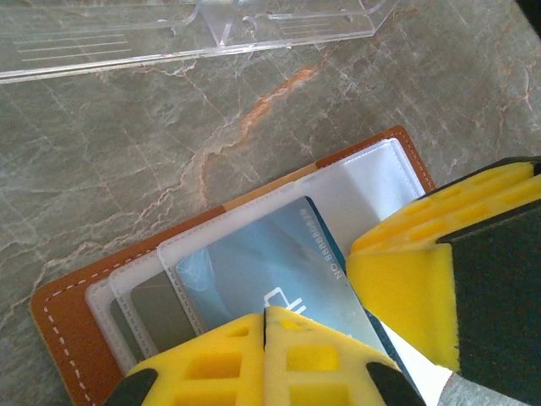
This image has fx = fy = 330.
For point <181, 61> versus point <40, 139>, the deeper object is point <181, 61>.
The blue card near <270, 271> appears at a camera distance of 10.5 cm.
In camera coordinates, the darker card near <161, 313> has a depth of 9.0 cm.
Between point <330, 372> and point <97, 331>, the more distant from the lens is point <97, 331>.
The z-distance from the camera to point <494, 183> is 10.2 cm.
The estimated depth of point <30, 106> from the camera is 9.4 cm.
